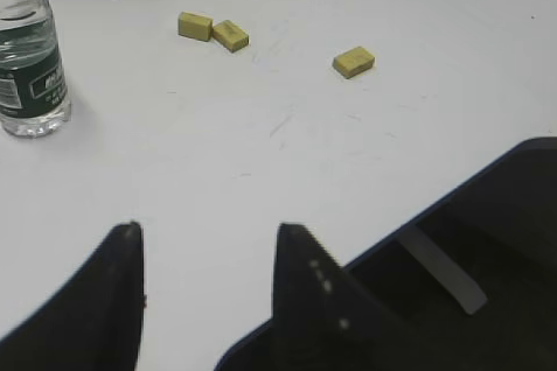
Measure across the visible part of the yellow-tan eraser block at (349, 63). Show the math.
Real span: about 3.4 cm
Edges: (338, 69), (371, 54)
Span in the image = sqrt((371 - 338)^2 + (69 - 54)^2) = 36 px
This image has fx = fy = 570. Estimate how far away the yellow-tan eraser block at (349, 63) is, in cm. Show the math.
Depth = focal length * real span / span in the image = 570 * 3.4 / 36 = 53.8 cm
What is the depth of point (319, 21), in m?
0.57
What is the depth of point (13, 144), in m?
0.46
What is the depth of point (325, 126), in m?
0.48
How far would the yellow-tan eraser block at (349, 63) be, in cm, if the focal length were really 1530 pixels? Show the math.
Depth = focal length * real span / span in the image = 1530 * 3.4 / 36 = 144.5 cm
